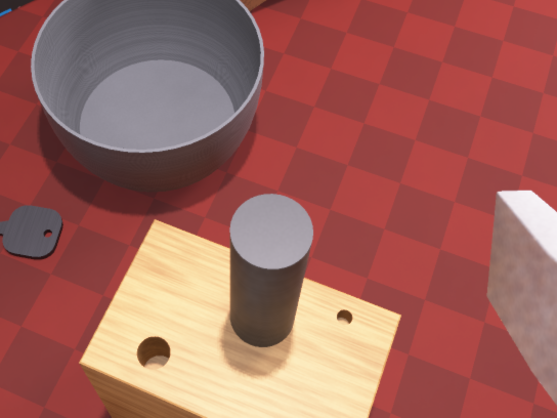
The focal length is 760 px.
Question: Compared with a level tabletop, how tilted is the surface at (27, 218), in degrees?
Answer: 0 degrees

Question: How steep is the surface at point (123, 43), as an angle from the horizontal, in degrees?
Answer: 70 degrees

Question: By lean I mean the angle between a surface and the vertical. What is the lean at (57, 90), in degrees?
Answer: 13 degrees

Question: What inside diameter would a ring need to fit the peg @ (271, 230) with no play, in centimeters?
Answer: 2.1 cm

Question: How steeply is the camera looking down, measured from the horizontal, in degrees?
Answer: 62 degrees

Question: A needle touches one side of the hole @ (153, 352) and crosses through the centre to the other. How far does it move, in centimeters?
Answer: 1.1 cm

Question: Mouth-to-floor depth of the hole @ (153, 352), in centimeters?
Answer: 2.1 cm

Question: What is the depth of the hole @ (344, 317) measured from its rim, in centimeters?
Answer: 0.8 cm

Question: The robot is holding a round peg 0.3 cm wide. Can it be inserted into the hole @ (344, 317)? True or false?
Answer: True

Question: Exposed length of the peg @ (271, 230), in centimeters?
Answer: 6.4 cm

